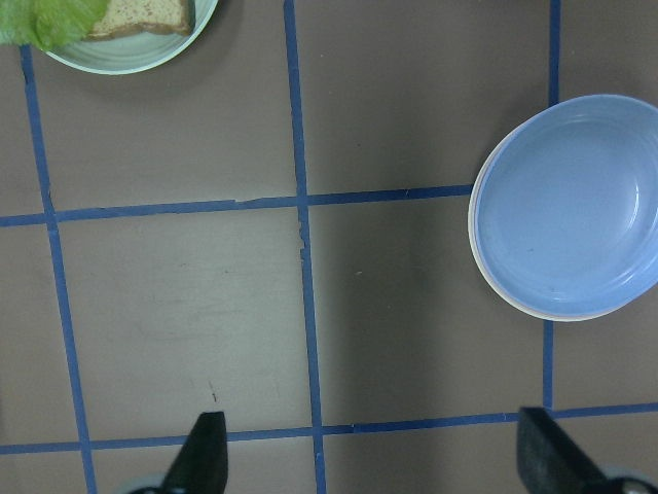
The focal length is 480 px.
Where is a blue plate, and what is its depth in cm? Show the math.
Pixel: (562, 211)
Edges: (563, 103), (563, 320)
Size in pixels = 320 - 103 = 217 px
Physical size ≈ 20.2 cm
Depth = focal length * physical size / size in pixels = 480 * 20.2 / 217 = 44.7 cm
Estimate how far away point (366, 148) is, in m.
0.458
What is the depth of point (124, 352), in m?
0.495
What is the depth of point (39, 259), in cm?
47.4
